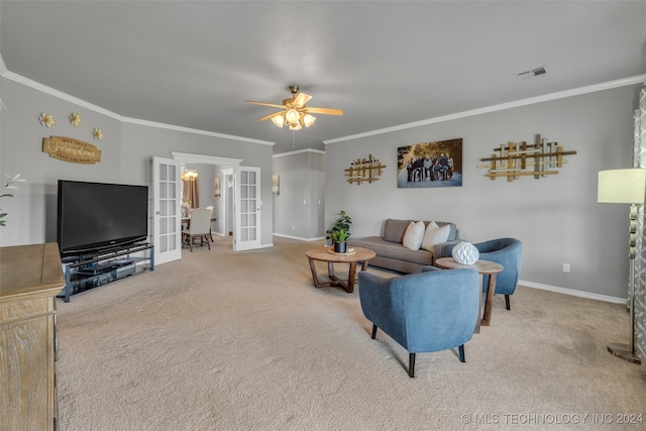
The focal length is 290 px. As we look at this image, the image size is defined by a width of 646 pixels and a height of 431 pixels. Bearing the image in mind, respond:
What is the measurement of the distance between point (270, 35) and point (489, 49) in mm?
1992

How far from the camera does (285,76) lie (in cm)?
321

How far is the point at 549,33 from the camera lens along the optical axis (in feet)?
7.97

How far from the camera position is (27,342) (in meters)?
0.94

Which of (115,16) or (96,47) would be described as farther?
(96,47)

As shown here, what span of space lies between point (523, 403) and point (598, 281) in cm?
282

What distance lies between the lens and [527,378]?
197cm

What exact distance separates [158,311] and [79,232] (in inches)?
65.3

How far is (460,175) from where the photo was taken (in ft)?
15.4

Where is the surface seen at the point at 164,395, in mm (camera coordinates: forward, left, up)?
(1801, 983, -1111)

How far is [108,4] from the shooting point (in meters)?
2.08

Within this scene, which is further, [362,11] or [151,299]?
[151,299]

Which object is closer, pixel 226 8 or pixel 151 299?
pixel 226 8

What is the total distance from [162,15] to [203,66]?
0.81 m

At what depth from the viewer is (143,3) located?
2068 mm

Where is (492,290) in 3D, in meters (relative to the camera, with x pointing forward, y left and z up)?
(2.66, -1.55, -0.68)

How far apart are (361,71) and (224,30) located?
1.42m

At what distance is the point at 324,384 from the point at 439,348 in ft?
2.70

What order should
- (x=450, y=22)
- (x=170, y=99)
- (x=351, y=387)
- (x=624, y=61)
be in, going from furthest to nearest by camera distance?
(x=170, y=99) → (x=624, y=61) → (x=450, y=22) → (x=351, y=387)

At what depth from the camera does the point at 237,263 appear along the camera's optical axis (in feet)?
17.5

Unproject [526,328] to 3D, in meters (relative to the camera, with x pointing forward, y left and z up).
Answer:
(2.71, -1.89, -1.05)

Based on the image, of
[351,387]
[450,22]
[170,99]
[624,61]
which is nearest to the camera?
[351,387]

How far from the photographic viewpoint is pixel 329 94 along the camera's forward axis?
3.79 metres
